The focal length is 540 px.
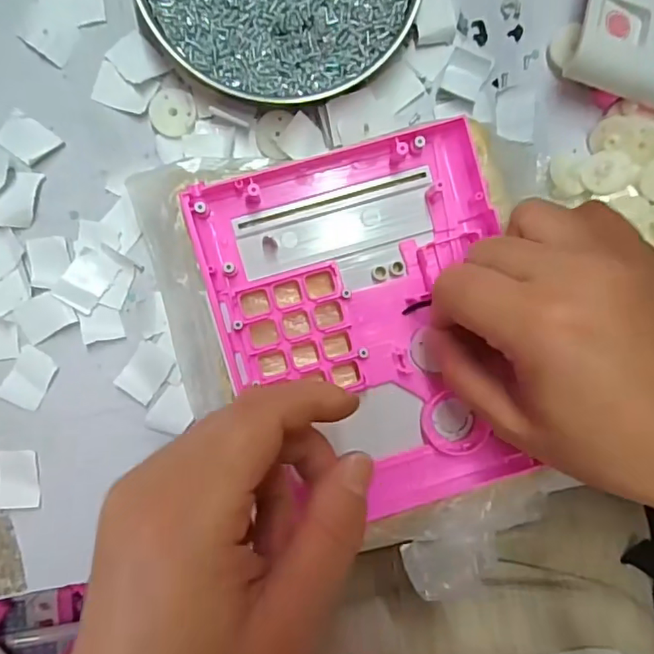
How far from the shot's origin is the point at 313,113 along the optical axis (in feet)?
0.88

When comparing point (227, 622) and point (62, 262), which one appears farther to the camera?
point (62, 262)

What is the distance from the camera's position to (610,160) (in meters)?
0.27

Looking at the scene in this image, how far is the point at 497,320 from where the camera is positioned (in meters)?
0.18

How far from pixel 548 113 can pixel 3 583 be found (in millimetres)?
374

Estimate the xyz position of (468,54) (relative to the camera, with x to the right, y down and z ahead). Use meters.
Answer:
(0.073, -0.140, 0.277)

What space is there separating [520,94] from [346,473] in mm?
225

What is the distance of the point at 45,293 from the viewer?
26.6cm

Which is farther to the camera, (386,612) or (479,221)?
(386,612)

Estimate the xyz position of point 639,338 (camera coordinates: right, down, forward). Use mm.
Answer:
(101, 4, 173)

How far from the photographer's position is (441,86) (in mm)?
279

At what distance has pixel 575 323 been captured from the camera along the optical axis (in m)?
0.17

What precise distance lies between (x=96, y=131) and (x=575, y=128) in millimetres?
249

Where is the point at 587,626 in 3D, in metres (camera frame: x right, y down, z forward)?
(0.163, 0.188, 0.336)

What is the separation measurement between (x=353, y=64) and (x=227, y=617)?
0.774 ft

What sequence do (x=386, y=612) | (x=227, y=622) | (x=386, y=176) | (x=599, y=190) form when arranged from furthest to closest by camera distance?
(x=386, y=612) > (x=599, y=190) > (x=386, y=176) > (x=227, y=622)

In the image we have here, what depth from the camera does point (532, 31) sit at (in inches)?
11.13

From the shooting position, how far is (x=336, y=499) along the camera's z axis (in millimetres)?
168

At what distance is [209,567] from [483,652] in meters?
0.23

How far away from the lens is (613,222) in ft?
0.68

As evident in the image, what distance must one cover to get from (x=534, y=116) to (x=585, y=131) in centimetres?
2.9

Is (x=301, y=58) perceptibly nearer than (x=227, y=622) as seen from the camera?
No

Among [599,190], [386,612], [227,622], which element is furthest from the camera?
[386,612]
